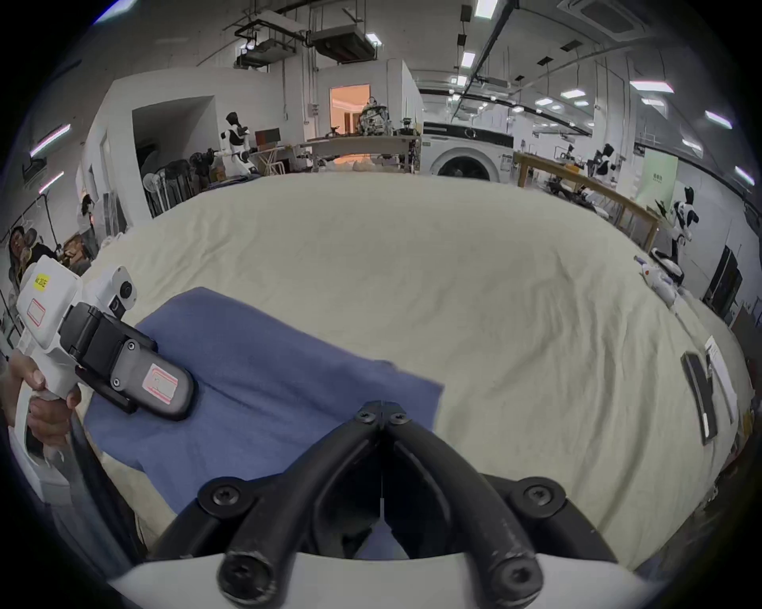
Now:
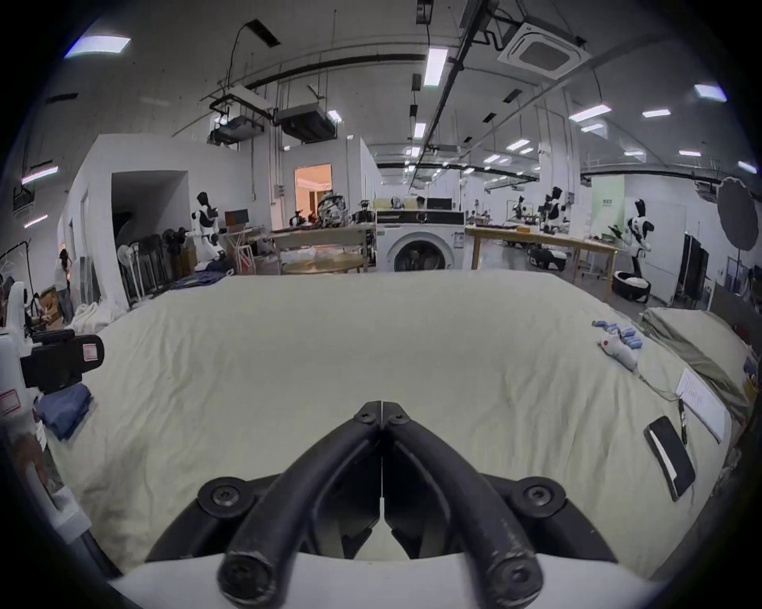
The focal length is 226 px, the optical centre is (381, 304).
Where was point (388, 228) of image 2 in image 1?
[434, 140]
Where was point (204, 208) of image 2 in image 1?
[233, 127]
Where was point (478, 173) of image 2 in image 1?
[527, 113]
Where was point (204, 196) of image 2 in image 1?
[233, 115]
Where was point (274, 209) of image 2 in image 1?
[307, 128]
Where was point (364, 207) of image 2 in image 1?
[407, 125]
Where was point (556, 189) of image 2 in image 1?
[608, 147]
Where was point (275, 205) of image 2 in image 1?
[309, 123]
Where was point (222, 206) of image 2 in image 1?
[253, 126]
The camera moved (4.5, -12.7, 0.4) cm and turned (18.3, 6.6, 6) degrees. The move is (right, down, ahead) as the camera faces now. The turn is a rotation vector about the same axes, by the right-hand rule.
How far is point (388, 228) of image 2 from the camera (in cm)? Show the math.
Match in image 1: (434, 140)
Lens distortion: too large to triangulate
Depth by eye: about 138.8 cm
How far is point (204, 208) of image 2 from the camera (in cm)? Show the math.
Match in image 1: (233, 127)
Lens distortion: too large to triangulate
Depth by eye: about 271.4 cm
